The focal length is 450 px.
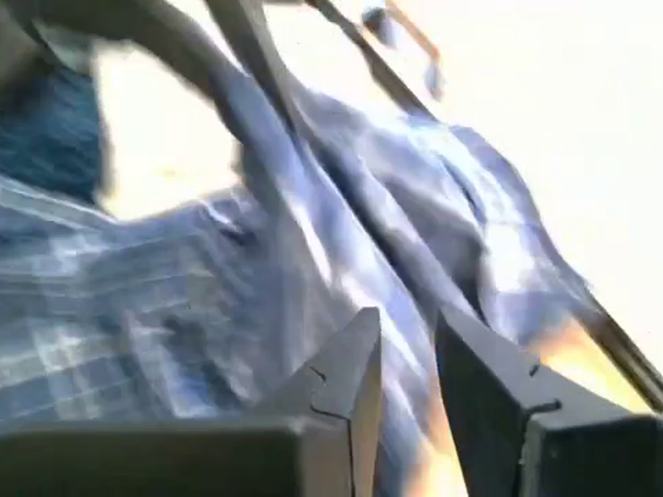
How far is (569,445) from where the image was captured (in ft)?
0.158

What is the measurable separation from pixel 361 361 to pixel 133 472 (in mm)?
44

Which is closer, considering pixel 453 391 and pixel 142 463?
pixel 142 463

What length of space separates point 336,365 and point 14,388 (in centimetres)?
22.5

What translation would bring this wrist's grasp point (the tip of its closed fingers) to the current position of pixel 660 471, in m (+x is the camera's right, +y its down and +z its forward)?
(0.008, 0.000, -0.073)

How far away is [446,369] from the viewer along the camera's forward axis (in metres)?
0.095

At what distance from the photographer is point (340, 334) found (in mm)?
87

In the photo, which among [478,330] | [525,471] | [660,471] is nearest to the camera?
[660,471]

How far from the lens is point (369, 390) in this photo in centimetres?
7.8

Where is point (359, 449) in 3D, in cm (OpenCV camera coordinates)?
(0.5, 3.3, 7.3)

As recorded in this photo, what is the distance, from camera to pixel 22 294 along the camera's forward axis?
0.251 m

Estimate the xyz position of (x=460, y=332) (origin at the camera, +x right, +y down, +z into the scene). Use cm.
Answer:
(2.6, 1.6, 8.7)

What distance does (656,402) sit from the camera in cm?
36.4

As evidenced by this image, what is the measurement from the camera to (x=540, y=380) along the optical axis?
0.216ft

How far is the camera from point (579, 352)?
383 millimetres

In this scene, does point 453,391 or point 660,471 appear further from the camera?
point 453,391

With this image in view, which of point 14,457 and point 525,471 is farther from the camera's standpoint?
point 525,471

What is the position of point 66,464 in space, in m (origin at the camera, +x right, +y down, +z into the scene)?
(-0.021, 0.017, 0.037)

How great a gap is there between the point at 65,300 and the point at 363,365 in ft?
0.759

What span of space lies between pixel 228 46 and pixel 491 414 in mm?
117

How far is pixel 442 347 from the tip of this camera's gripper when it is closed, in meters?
0.012

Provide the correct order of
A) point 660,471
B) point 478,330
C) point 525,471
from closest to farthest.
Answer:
1. point 660,471
2. point 525,471
3. point 478,330

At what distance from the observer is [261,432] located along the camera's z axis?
35 mm
